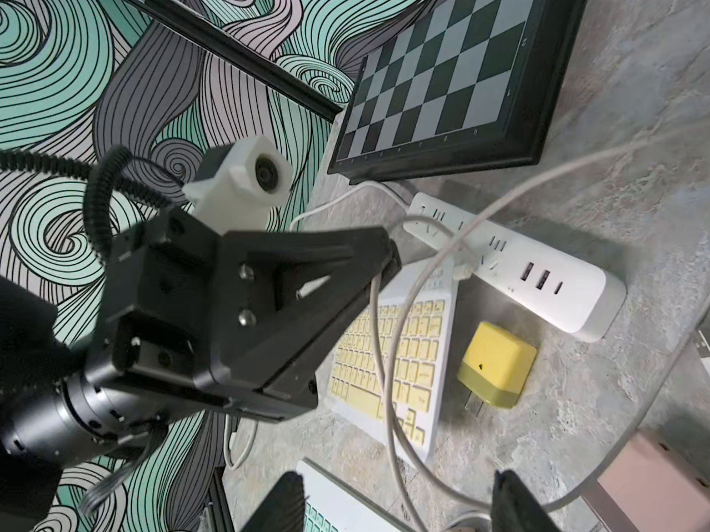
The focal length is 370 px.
**In a straight line, how far is the yellow charger at (496, 364) from the fingertips? Give it in inches. No need to be exact.**
7 in

**How far apart are the jaw tips and the plug at (463, 268)? Give it in inches. No need to be exact.**
8 in

